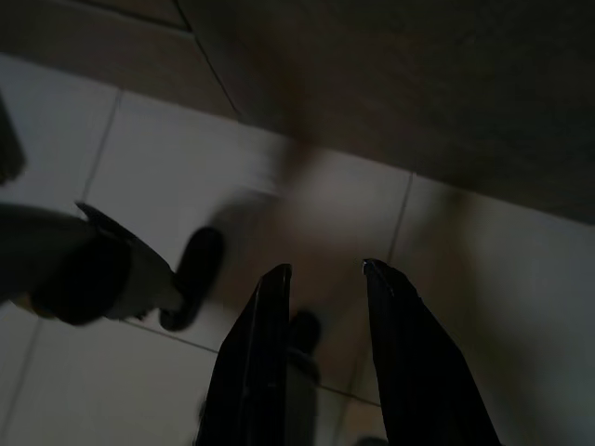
Of the two, the point at (227, 218) and the point at (151, 13), which is closest to the camera?
point at (151, 13)

Of the two, the point at (350, 32) and the point at (198, 54), which is closest to the camera?
point at (350, 32)

Of the two, the point at (565, 87) and the point at (268, 140), which is closest to the camera?
point at (565, 87)

For this image, determine the depth of the point at (234, 108). Answer in mm.
602

